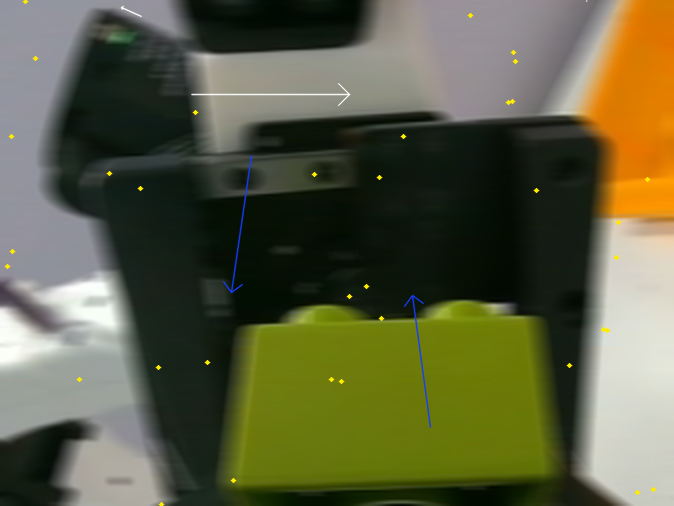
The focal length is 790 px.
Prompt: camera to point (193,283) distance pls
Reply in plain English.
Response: Maybe 179 millimeters.

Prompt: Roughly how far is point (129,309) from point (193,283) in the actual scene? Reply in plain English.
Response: Just about 15 millimeters.

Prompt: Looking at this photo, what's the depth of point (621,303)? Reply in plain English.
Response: 584 millimeters.

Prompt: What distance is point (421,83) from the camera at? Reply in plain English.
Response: I'd say 203 millimeters.

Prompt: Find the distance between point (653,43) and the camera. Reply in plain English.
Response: That's 585 millimeters.

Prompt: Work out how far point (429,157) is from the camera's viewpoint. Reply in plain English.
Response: That's 184 millimeters.

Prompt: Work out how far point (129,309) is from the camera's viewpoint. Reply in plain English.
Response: It's about 177 millimeters away.

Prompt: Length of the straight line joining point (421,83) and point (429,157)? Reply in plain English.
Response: About 28 millimeters apart.

